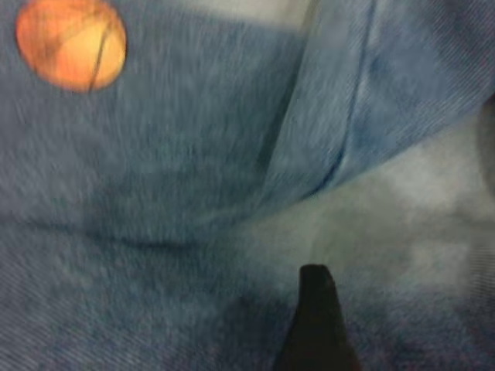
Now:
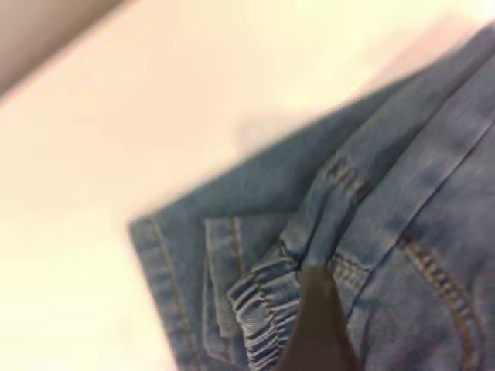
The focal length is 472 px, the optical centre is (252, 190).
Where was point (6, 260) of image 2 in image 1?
out of view
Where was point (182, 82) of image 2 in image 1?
out of view
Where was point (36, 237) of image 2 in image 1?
out of view
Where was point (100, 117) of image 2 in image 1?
out of view
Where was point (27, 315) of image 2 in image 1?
out of view
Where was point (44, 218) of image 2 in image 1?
out of view
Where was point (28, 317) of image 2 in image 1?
out of view
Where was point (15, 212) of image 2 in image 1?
out of view
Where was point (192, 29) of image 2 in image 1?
out of view
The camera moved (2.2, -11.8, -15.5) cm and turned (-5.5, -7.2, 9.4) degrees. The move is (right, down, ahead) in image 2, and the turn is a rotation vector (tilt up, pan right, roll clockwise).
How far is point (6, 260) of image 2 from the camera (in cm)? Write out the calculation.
Match in image 1: out of view, so can't triangulate
Estimated depth: about 30.6 cm
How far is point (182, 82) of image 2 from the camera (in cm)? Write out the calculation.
Match in image 1: out of view, so can't triangulate
Estimated depth: about 30.4 cm
